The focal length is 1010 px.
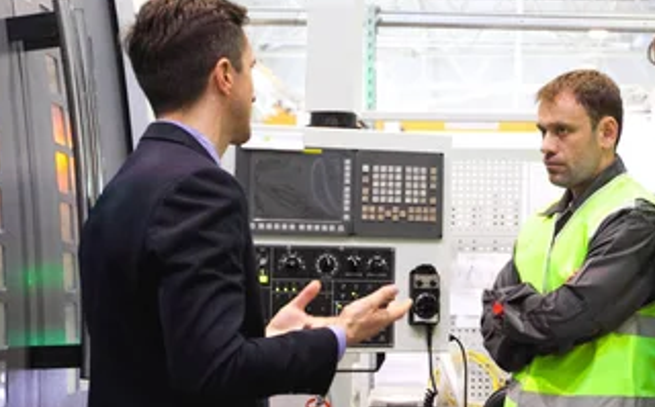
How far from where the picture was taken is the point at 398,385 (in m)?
3.32

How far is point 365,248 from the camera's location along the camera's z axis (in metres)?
2.81

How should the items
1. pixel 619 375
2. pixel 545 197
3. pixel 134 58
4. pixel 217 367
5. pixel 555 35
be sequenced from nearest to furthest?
1. pixel 217 367
2. pixel 134 58
3. pixel 619 375
4. pixel 545 197
5. pixel 555 35

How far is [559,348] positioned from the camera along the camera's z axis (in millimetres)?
2152

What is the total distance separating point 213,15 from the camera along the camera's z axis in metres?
1.59

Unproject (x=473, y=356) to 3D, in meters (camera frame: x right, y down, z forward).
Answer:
(0.49, 0.51, 3.33)

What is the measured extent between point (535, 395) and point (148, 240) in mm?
1132

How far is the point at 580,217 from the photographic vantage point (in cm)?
227

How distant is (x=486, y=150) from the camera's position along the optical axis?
337 centimetres

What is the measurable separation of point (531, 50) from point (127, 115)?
11397 millimetres

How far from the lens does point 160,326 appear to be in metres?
1.46

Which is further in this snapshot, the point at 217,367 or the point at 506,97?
the point at 506,97

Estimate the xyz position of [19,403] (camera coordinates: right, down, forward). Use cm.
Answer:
(-54, 35, 183)

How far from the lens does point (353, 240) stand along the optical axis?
2.83 meters

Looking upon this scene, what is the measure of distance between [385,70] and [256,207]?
1146 centimetres

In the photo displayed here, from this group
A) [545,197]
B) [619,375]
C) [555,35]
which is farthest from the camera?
[555,35]

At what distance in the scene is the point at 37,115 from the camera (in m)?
1.97

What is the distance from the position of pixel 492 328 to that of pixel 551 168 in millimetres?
406

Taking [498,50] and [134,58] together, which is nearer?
[134,58]

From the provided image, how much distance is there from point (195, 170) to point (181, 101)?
0.62 ft

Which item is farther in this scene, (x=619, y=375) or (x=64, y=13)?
(x=619, y=375)

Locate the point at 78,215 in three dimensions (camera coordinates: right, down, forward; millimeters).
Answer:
(-455, 23, 1917)

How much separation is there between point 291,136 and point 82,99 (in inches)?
56.1
